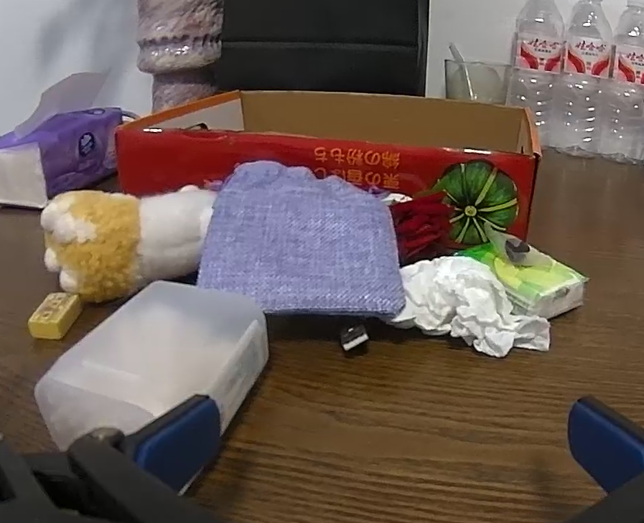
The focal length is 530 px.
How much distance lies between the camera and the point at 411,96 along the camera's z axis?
1.807ft

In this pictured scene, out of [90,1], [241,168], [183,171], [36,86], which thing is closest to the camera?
[241,168]

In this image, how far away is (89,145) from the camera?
0.509m

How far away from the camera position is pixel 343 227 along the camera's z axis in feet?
0.928

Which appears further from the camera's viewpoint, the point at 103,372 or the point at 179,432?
the point at 103,372

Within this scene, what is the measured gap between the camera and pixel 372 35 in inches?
23.35

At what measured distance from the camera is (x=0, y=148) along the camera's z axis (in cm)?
45.7

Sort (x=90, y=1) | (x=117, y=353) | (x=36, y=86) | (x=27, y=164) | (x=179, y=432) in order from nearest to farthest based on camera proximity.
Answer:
(x=179, y=432) < (x=117, y=353) < (x=27, y=164) < (x=90, y=1) < (x=36, y=86)

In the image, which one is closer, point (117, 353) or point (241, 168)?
point (117, 353)

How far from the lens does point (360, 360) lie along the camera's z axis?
0.252 m

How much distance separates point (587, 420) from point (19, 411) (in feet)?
0.771

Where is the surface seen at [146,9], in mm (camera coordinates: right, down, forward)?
(-253, -345, 654)

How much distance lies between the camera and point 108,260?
0.283 metres

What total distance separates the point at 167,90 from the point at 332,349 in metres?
0.578

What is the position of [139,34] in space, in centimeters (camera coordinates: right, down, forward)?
(-26.6, -31.8, 67.9)

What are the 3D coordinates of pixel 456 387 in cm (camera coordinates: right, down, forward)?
(6.0, 5.7, 23.0)

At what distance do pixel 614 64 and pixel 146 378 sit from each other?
647 millimetres

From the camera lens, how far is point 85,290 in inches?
11.38

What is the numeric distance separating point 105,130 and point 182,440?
0.501 metres

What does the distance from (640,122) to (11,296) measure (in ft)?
2.339

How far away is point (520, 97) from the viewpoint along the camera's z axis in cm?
62.9

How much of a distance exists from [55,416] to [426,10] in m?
0.641
